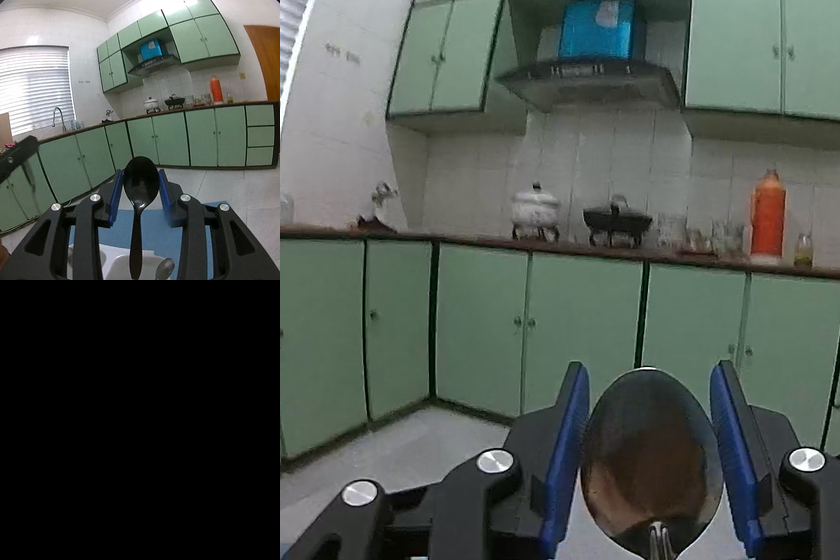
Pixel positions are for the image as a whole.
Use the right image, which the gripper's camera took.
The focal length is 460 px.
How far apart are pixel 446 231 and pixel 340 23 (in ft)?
4.272

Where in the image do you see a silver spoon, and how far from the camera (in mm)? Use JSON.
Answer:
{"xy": [650, 480], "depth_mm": 92}

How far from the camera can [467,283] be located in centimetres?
194.1

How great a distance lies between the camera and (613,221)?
6.151 feet

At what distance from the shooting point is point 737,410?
89mm

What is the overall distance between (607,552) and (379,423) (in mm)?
1152

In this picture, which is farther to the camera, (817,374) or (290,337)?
(817,374)

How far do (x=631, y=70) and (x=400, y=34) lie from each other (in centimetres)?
137.3

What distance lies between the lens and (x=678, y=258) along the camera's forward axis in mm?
1590

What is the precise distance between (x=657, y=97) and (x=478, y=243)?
103.6 cm

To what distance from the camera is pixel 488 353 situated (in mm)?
1925

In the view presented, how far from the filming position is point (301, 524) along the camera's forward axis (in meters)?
1.017

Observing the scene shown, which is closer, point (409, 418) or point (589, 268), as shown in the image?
point (589, 268)

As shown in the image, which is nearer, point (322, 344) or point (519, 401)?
point (322, 344)

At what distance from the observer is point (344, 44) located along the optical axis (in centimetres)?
185.5

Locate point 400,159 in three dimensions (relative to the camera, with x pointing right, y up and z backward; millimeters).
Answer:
(-909, 647, -2407)

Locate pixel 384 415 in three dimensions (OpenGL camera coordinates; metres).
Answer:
(-0.741, -0.554, -1.758)

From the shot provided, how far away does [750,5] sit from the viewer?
1.497 meters
